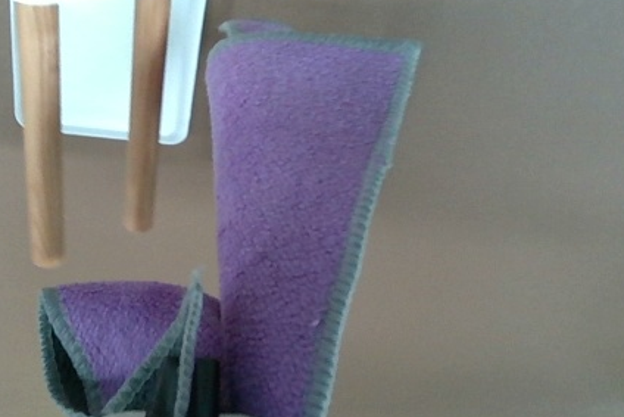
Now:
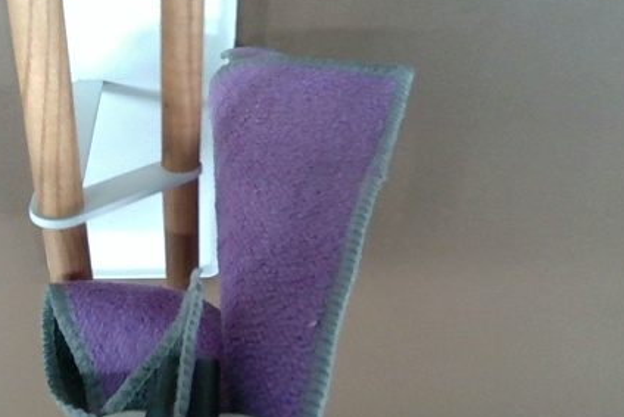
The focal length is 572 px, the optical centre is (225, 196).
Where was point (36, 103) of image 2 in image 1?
out of view
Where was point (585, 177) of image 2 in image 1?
[539, 89]
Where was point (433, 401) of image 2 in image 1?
[374, 303]
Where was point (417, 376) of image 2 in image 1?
[361, 276]
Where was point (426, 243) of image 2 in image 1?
hidden
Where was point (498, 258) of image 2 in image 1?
[449, 163]
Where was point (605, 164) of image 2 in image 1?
[559, 78]
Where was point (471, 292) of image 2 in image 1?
[421, 195]
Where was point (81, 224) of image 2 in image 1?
[54, 9]
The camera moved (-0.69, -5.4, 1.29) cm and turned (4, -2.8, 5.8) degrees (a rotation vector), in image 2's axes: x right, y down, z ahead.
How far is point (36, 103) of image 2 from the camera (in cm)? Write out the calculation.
In image 1: out of view, so can't triangulate
Depth by eye ≈ 16.6 cm
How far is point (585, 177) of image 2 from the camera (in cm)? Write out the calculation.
In image 1: (539, 89)
Lens distortion: small
With the camera's turn undone = (539, 89) rotated by (-4, 2.8, -5.8) degrees = (561, 94)
Disparity in y = 94 − 177 = -83 px
Pixels from centre = 94 − 196 = -102 px
Depth = (focal length × move down − pixels from centre × move ahead) / disparity = (572 × (-5.4) − (-102) × 1.29) / (-83) = (-3088.8 − (-131.58)) / (-83) = -2957.22 / (-83) = 35.6 cm
